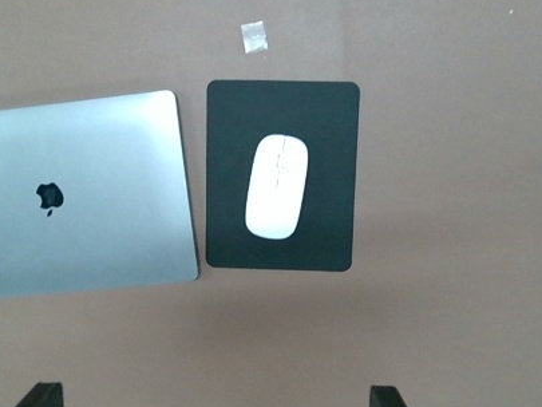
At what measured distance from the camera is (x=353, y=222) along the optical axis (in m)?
0.575

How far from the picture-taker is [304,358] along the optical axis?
601mm

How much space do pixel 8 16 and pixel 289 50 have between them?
30.6 cm

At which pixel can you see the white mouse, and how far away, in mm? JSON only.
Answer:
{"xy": [279, 185], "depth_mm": 567}

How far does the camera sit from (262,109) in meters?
0.556

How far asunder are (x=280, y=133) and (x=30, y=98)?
0.279 meters

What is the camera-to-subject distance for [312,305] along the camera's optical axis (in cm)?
59.1

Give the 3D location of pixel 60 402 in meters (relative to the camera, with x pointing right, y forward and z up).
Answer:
(-0.065, 0.156, -0.061)

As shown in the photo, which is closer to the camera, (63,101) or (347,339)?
(63,101)

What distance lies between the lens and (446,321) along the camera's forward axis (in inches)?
23.25

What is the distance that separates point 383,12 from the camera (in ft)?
1.770

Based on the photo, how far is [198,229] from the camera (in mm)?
579

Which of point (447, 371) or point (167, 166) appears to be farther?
point (447, 371)

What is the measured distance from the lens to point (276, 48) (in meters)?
0.547

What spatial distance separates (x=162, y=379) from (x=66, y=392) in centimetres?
12.0

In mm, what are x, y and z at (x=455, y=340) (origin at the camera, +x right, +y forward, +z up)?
(209, 594, -155)

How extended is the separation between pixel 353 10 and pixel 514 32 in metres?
0.167

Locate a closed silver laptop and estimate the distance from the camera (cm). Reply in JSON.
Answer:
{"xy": [52, 197], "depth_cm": 56.3}
